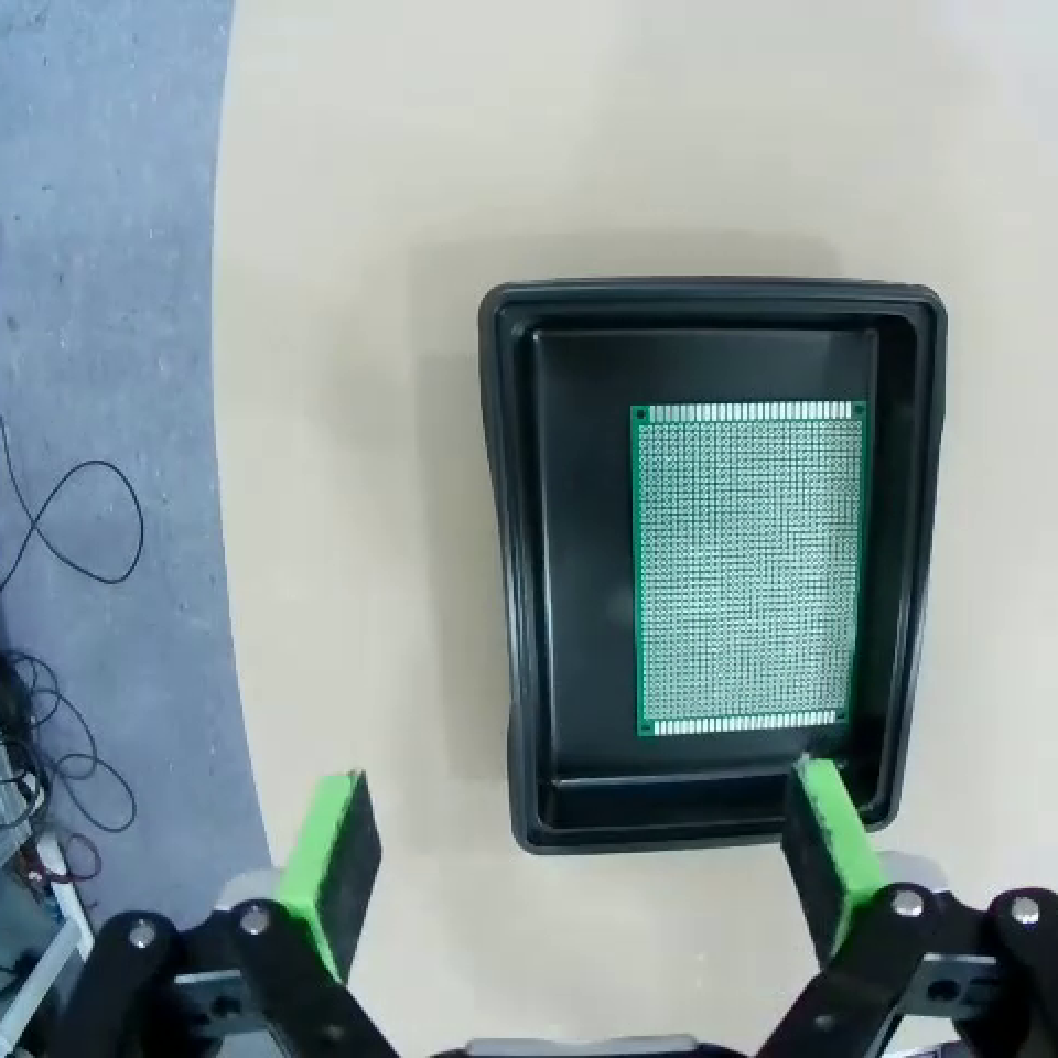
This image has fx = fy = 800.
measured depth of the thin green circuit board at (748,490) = 25.7 centimetres
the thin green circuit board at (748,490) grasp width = 7.9 centimetres
